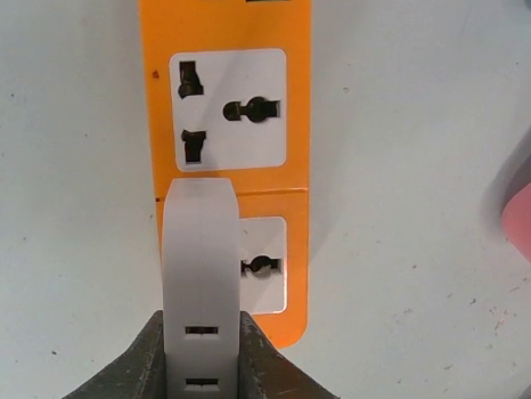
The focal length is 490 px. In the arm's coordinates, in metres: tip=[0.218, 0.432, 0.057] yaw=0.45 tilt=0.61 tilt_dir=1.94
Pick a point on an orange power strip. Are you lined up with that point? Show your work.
Orange power strip: at (226, 38)
Where the gripper would land if it went straight down: (202, 323)
Gap right in the image ≈ 0.007 m
Gap up in the image ≈ 0.082 m
Image right, in the arm's axes = (cos(yaw), sin(yaw)) = (cos(0.45), sin(0.45)) = (0.900, 0.435)
Image up, in the arm's axes = (-sin(yaw), cos(yaw)) = (-0.435, 0.900)
Move = gap right × image right + gap up × image up = 0.007 × (0.900, 0.435) + 0.082 × (-0.435, 0.900) = (-0.029, 0.077) m
Goal = tip + move = (0.218, 0.432) + (-0.029, 0.077) = (0.189, 0.509) m
Distance to move = √((-0.029)² + 0.077²) = 0.082 m
Lined up (within 0.02 m)? 0.082 ≥ 0.02, so no
